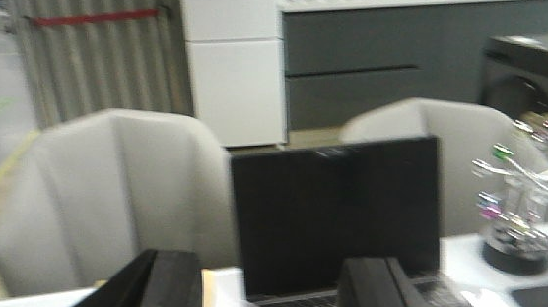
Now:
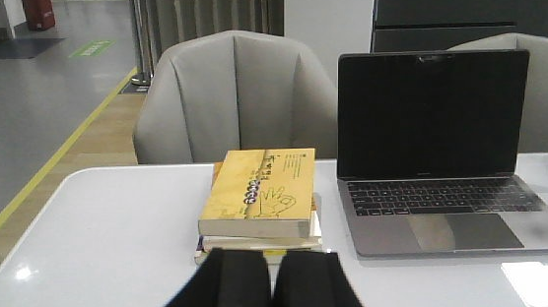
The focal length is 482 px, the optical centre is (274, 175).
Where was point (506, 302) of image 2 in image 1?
out of view
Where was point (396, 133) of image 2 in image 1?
[307, 240]
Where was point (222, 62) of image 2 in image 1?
[103, 150]
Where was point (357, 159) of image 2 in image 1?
[263, 274]
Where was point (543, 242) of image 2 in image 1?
out of view
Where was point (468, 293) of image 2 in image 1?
out of view
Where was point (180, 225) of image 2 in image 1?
out of view
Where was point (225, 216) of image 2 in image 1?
out of view
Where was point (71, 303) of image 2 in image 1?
out of view
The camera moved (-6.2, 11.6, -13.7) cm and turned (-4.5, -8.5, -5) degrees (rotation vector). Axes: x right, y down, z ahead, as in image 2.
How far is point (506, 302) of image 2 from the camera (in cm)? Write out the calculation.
Match in image 1: out of view, so can't triangulate
Estimated depth ≈ 56.5 cm
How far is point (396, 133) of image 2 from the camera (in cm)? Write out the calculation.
Match in image 1: (307, 240)
Lens distortion: small
Corrected for the turn = (307, 240) rotated by (4.5, 8.5, 5) degrees = (375, 209)
Parallax in y = 209 − 133 = 76 px
Pixels from centre = 209 − 175 = 34 px
Depth = (focal length × move down − pixels from centre × move ahead) / parallax = (482 × 11.6 − 34 × (-13.7)) / 76 = (5591.2 − (-465.8)) / 76 = 6057 / 76 = 79.7 cm
